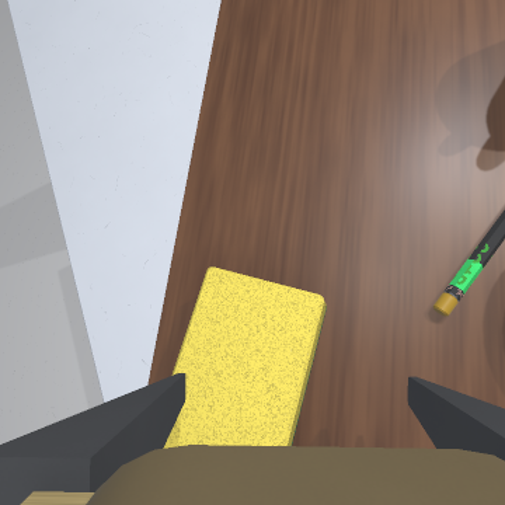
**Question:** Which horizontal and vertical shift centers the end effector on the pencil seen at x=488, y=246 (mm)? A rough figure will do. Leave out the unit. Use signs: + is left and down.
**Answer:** [-122, -66]

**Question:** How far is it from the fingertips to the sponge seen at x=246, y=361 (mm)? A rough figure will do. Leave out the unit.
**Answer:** 42

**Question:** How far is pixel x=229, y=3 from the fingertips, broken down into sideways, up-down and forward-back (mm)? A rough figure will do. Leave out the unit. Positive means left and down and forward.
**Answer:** [54, -291, 161]

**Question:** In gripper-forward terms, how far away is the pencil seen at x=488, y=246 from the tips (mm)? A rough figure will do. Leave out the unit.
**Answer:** 54

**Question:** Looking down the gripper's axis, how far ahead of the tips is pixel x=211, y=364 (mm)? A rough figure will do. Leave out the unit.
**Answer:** 35

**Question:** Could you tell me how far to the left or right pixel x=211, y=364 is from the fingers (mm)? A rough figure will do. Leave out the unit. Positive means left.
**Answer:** 47

